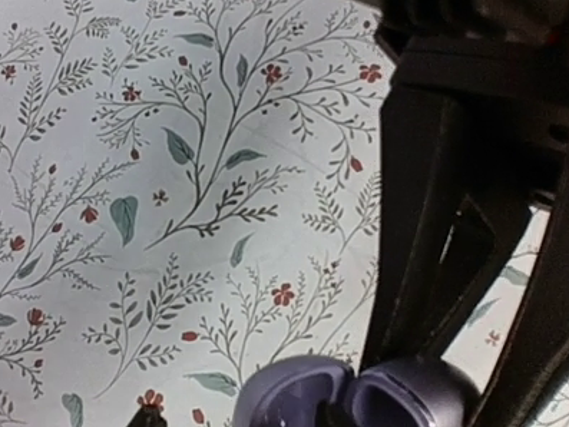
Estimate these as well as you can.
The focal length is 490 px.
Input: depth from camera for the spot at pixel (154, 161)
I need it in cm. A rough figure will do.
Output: Roughly 32 centimetres.
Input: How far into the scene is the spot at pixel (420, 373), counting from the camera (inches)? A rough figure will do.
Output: Close to 4 inches.
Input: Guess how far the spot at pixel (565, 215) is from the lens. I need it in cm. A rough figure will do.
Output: Maybe 8 centimetres.
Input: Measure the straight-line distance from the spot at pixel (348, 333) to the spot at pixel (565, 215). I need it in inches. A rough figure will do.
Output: About 9 inches, straight-line.
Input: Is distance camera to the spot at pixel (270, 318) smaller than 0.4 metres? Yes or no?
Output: Yes
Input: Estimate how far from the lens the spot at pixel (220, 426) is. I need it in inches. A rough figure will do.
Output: 11 inches or so.
